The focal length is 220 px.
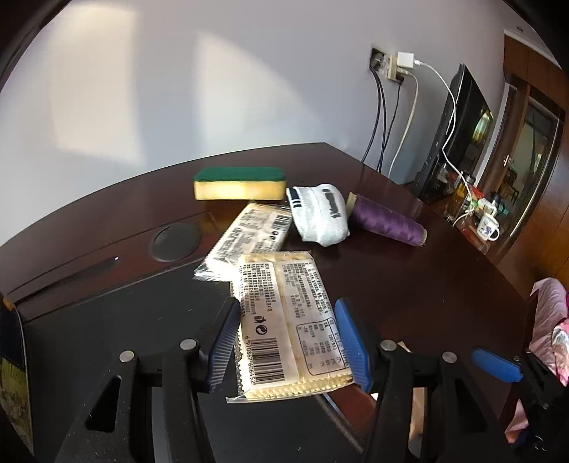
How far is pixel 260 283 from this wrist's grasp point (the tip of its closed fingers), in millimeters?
22

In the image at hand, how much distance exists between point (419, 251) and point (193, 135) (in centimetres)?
41.4

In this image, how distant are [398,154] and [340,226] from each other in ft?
2.400

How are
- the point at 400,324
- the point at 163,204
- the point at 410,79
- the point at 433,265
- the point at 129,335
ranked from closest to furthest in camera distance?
the point at 129,335
the point at 400,324
the point at 433,265
the point at 163,204
the point at 410,79

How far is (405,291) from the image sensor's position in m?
0.194

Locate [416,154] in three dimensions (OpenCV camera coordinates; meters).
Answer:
(0.596, -0.411, 0.806)

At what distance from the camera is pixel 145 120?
269mm

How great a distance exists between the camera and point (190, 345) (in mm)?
74

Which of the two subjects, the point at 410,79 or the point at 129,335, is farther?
the point at 410,79

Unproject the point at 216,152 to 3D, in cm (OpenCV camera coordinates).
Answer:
(-13.9, -18.4, 39.1)

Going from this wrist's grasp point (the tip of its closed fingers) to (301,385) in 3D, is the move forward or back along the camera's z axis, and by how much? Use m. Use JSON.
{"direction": "back", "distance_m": 0.042}

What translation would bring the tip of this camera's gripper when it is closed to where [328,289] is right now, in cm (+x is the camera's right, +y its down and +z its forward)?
(3.8, 0.5, 6.0)

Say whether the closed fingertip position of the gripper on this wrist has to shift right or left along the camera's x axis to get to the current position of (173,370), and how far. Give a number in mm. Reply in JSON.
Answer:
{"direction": "left", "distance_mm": 39}

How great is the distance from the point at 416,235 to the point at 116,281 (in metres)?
0.336

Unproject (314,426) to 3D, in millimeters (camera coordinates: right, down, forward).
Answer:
(19, 118, 106)

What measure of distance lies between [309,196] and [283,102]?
299 millimetres

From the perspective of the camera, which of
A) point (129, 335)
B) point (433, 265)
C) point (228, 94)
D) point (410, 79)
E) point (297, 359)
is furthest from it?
point (410, 79)

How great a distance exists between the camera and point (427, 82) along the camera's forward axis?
0.530 metres

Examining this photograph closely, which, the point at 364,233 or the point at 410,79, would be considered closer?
the point at 364,233

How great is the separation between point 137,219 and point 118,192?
0.368 ft

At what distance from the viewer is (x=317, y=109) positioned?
43.9 centimetres

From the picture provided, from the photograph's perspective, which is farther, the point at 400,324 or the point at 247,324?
the point at 400,324

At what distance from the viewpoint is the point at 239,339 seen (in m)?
0.104

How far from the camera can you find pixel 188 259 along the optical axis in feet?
0.652

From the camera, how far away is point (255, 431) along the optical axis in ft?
0.329

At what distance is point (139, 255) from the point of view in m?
0.195

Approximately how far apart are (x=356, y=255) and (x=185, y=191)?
24.9cm
